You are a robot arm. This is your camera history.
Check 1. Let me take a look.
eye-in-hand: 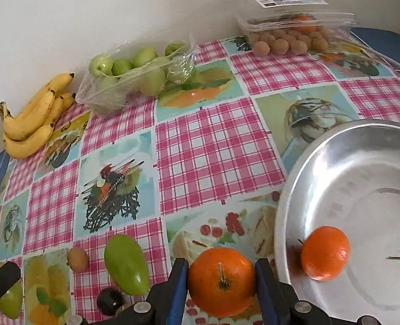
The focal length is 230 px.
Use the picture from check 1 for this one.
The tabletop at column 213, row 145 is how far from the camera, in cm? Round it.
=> 24 cm
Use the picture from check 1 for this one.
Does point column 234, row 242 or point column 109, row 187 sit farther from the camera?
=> point column 109, row 187
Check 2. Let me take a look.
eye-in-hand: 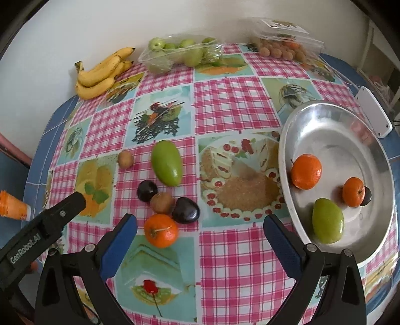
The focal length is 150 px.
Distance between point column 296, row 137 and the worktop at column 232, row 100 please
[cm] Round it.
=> 11 cm
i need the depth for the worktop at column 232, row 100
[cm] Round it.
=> 22 cm
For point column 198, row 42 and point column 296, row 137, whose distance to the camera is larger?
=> point column 198, row 42
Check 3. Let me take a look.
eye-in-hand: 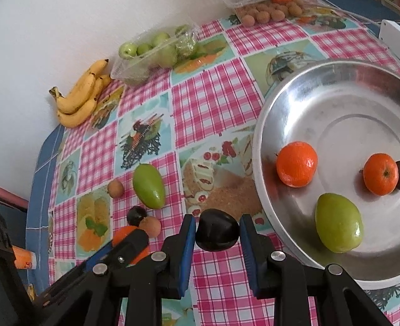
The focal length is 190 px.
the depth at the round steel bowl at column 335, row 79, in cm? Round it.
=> 16 cm
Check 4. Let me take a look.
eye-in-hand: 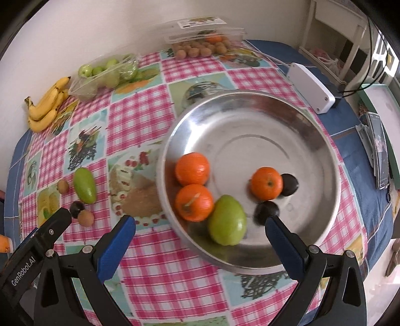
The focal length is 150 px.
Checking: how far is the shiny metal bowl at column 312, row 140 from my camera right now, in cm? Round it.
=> 17 cm
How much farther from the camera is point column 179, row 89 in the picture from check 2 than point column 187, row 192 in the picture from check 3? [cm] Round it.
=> 3 cm
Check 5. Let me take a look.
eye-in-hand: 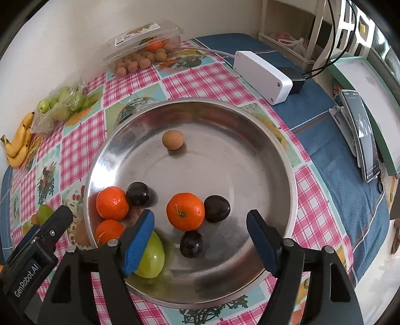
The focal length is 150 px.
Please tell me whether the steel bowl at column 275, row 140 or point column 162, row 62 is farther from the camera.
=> point column 162, row 62
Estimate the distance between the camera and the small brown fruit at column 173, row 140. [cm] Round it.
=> 17 cm
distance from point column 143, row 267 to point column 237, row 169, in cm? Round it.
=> 14 cm
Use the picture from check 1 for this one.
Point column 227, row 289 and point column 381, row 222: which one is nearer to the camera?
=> point column 227, row 289
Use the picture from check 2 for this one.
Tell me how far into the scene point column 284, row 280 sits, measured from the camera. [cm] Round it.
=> 12 cm
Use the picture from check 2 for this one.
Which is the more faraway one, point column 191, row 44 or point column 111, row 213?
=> point column 191, row 44
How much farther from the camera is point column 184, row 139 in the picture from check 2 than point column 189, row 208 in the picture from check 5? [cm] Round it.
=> 7 cm
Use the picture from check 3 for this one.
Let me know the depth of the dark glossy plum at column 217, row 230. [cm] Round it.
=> 11 cm
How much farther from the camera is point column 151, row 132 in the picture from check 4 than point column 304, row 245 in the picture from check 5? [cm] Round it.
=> 8 cm
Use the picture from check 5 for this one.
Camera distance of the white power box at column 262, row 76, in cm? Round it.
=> 19 cm
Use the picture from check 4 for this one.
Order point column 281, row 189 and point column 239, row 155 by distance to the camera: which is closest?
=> point column 281, row 189
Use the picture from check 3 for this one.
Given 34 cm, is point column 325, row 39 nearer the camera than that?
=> yes
